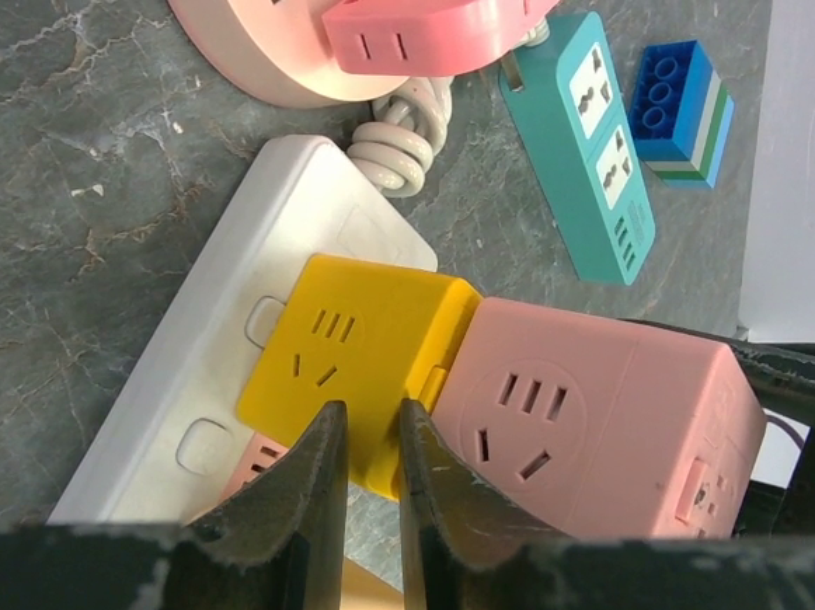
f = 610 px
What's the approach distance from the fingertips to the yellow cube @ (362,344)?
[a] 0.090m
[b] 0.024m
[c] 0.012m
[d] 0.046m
[b]
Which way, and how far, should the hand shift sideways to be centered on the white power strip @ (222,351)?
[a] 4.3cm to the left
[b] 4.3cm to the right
[a]
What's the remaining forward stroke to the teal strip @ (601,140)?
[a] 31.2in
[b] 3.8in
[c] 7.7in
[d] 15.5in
[c]
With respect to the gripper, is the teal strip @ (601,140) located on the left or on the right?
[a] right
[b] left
[a]
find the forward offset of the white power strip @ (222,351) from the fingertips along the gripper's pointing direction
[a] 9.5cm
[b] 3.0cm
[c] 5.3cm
[b]
